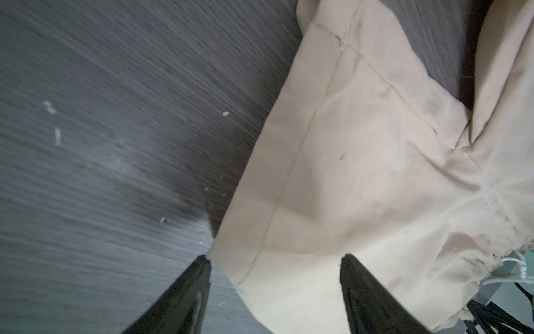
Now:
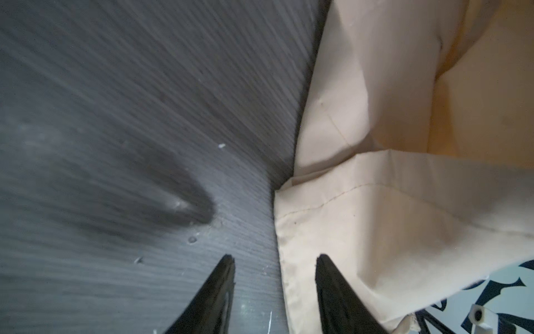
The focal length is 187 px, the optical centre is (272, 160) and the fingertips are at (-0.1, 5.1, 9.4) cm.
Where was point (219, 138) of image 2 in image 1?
[222, 106]
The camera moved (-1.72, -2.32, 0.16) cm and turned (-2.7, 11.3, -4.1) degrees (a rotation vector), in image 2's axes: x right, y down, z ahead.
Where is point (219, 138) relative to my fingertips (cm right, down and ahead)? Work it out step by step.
Same point in image 1: (222, 106)
Lens distortion: small
Without the rotation = (222, 106) rotated by (2.7, -11.3, 4.1) degrees = (183, 87)
Disparity in y = 87 - 138 = -51 px
Pixels from centre = 87 - 160 = -73 px
Depth = (focal length * move down - pixels from centre * move ahead) / disparity = (187 * (-2.32) - (-73) * 0.16) / (-51) = (-433.84 - (-11.68)) / (-51) = -422.16 / (-51) = 8.3 cm
Right of the camera = (x - centre x) * depth / focal length = (219 - 272) * 8.3 / 187 = -2.4 cm
Down from the camera = (y - centre y) * depth / focal length = (138 - 160) * 8.3 / 187 = -1.0 cm
From the fingertips = (right, down, depth) - fingertips = (-2.4, -1.0, 8.3) - (-0.1, 5.1, 9.4) = (-2.3, -6.1, -1.1) cm
Between the fingers? no
